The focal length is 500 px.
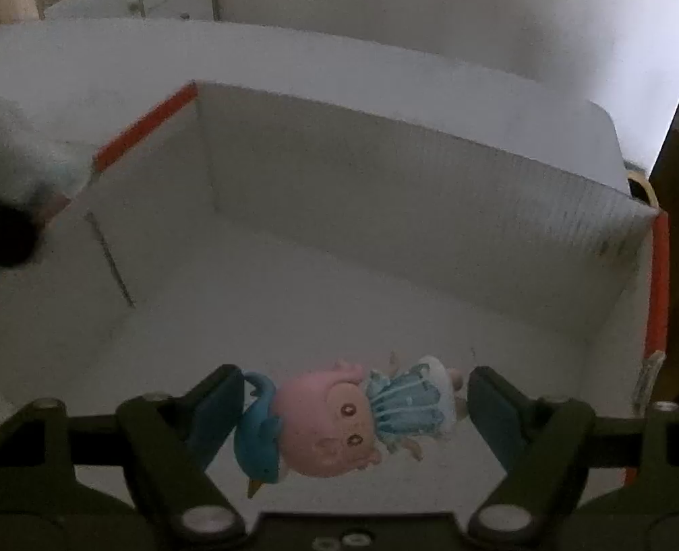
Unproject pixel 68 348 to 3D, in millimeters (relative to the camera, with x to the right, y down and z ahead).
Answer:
(-151, 42, 248)

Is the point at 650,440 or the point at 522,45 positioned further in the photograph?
the point at 522,45

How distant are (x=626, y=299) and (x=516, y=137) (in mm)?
246

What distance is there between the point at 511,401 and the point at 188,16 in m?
1.308

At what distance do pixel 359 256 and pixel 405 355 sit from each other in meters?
0.070

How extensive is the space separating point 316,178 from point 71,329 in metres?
0.163

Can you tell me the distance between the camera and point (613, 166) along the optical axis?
15.65 inches

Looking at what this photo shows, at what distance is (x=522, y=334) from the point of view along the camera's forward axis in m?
0.281

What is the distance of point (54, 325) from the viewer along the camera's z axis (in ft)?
0.764

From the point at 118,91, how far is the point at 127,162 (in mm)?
310

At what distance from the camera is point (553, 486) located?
0.207 feet

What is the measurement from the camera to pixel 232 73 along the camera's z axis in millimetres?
495

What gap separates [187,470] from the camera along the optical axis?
0.230 ft

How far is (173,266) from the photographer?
319 millimetres

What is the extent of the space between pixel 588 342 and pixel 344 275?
0.509 feet

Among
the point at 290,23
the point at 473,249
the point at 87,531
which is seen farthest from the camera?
the point at 290,23

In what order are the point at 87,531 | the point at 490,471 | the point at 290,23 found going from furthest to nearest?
the point at 290,23, the point at 490,471, the point at 87,531

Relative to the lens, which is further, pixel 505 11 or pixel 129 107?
pixel 505 11

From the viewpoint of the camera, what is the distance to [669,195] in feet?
4.914

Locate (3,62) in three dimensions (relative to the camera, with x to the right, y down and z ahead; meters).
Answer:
(-0.519, -0.313, 0.584)

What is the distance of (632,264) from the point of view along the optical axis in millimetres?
218

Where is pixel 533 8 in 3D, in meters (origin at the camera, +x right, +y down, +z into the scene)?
(0.428, -0.595, 0.942)

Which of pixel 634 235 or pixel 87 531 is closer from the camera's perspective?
pixel 87 531
